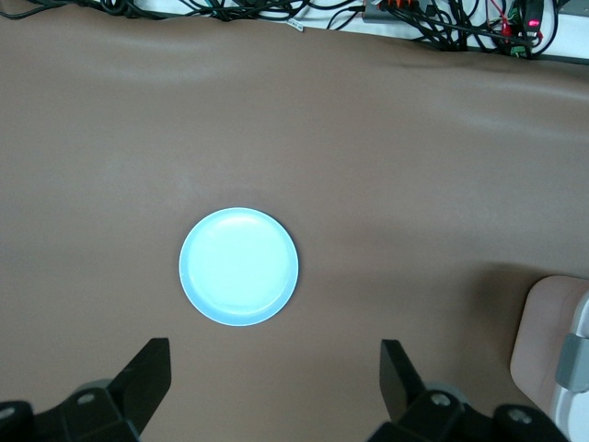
From the end effector fingertips to the blue plate @ x=237, y=255 it is 0.41 meters.
